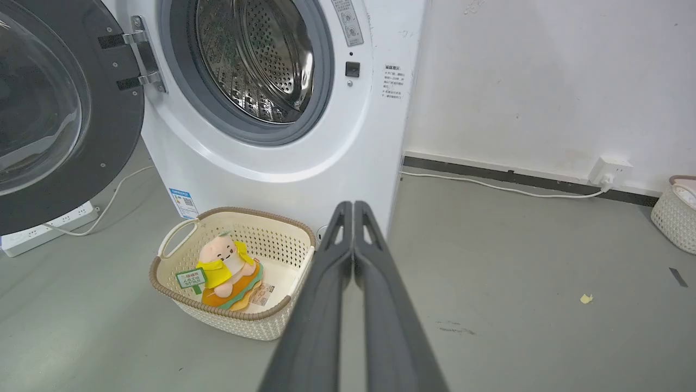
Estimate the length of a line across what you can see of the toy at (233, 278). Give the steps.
Actual size ≈ 13.6 cm
Opposite edges: (199, 257), (252, 291)
Size in pixels = √((252 − 199)² + (291 − 257)²) = 63 px
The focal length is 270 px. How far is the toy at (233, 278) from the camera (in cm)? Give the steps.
Distance from the camera = focal length × actual size ÷ size in pixels = 270 × 13.6 ÷ 63 = 58.3 cm
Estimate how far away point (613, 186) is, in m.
0.86
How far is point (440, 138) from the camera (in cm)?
96.6
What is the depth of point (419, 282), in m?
0.67
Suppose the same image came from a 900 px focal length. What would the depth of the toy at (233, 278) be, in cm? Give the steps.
Distance from the camera = focal length × actual size ÷ size in pixels = 900 × 13.6 ÷ 63 = 194.3 cm
